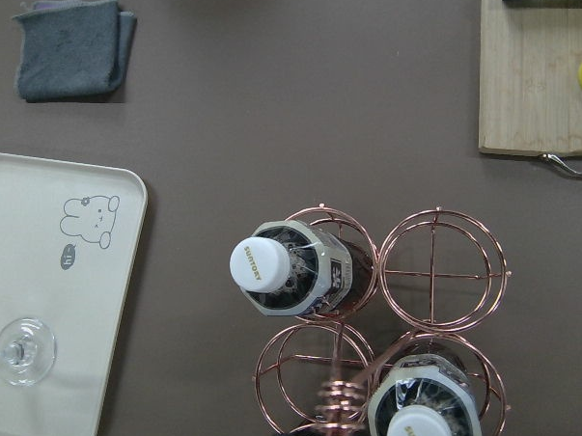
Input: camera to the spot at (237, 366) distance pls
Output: approx. 0.454 m
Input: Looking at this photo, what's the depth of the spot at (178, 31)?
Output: approx. 0.535 m
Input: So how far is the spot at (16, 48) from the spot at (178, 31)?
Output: approx. 0.204 m
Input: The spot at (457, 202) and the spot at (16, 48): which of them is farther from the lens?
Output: the spot at (16, 48)
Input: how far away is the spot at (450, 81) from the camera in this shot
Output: approx. 0.491 m
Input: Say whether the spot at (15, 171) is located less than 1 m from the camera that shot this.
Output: yes
